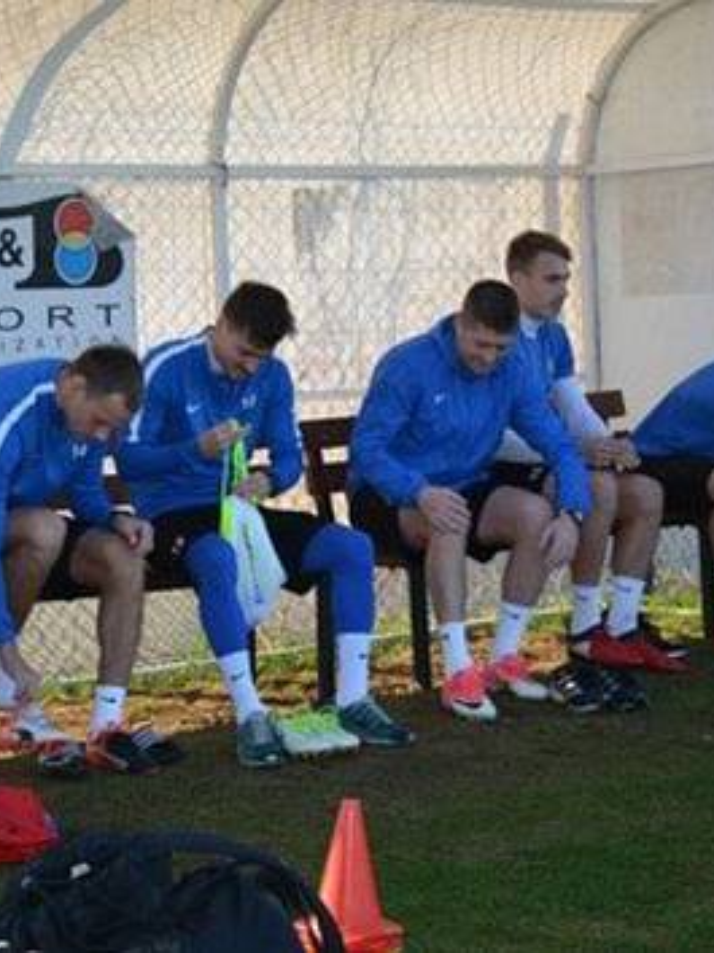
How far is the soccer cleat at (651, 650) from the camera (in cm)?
803.1
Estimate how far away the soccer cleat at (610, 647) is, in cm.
798.0
